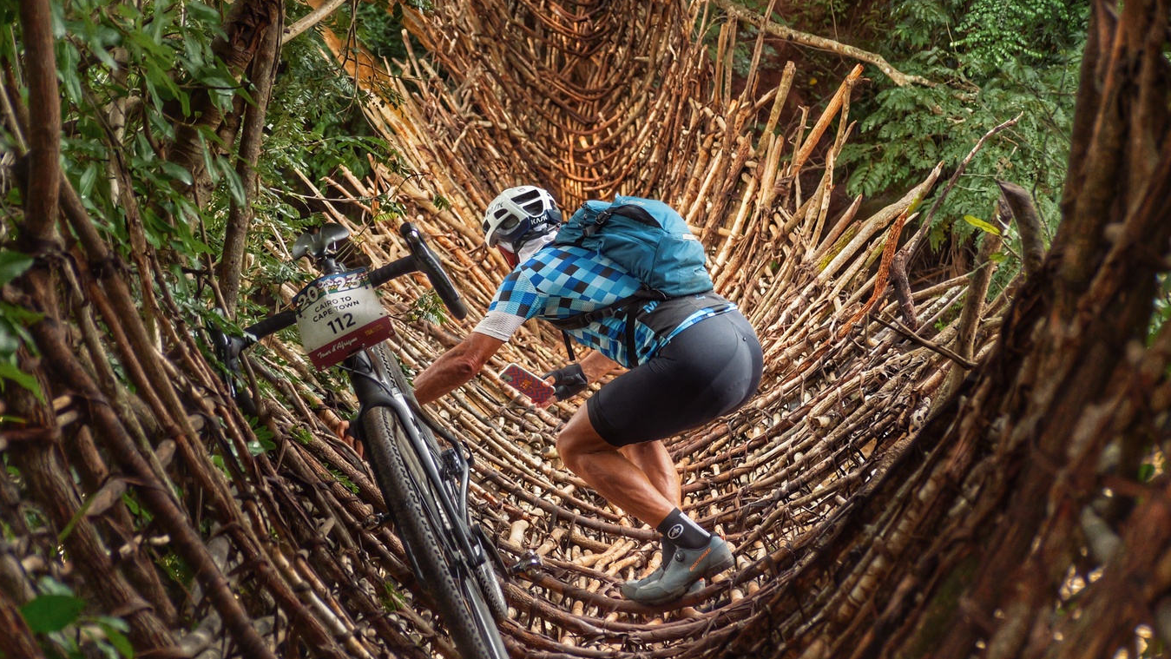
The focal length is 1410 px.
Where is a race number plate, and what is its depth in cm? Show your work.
Position in the image: (340, 318)
Opposite edges: (307, 352), (370, 286)
Span in pixels = √((370 - 307)² + (352 - 286)²) = 91 px
True span ≈ 20.9 cm
Depth = focal length × true span / span in pixels = 1410 × 20.9 / 91 = 323.8 cm
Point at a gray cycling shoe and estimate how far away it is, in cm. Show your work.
Position in the image: (681, 573)
Opposite edges: (630, 599), (728, 550)
Span in pixels = √((728 - 630)² + (599 - 550)²) = 110 px
True span ≈ 27.6 cm
Depth = focal length × true span / span in pixels = 1410 × 27.6 / 110 = 353.8 cm
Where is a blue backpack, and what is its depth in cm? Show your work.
Position in the image: (637, 255)
Opposite edges: (572, 216), (710, 292)
Span in pixels = √((710 - 572)² + (292 - 216)²) = 158 px
True span ≈ 41.1 cm
Depth = focal length × true span / span in pixels = 1410 × 41.1 / 158 = 366.8 cm
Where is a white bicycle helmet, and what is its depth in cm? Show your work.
Position in the image: (520, 216)
Opposite edges: (482, 231), (556, 202)
Span in pixels = √((556 - 482)² + (231 - 202)²) = 79 px
True span ≈ 22.1 cm
Depth = focal length × true span / span in pixels = 1410 × 22.1 / 79 = 394.4 cm
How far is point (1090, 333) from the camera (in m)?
1.928
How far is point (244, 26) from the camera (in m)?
3.117
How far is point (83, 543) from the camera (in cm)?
221.0
